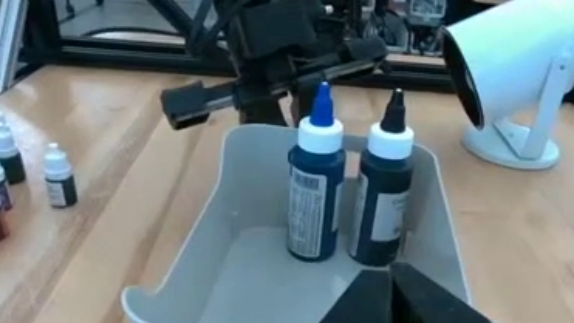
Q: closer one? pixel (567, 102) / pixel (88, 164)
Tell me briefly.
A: Pixel (88, 164) is closer to the camera.
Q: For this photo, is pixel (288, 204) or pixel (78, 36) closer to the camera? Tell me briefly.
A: It looks like pixel (288, 204) is nearer.
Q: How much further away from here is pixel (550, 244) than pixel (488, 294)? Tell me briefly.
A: My estimate is 5 centimetres.
